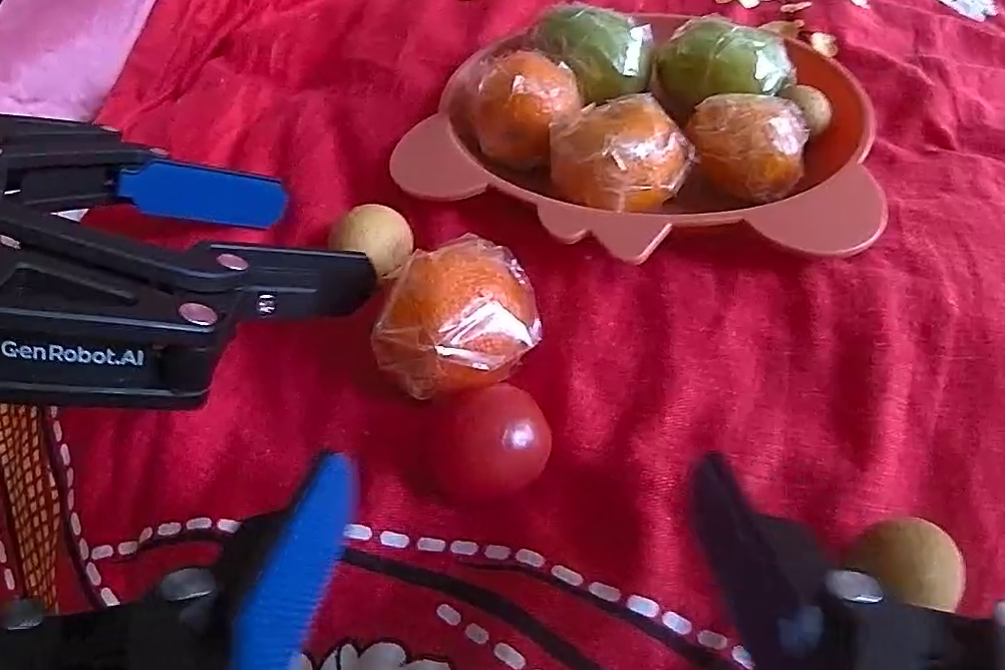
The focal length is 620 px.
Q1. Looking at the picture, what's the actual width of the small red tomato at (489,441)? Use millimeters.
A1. About 28 mm.

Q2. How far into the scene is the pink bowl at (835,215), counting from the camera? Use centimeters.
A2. About 15.4 cm.

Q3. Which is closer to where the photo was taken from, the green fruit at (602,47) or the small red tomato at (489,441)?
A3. The small red tomato.

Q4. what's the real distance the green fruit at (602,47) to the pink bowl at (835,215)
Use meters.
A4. About 0.103 m.

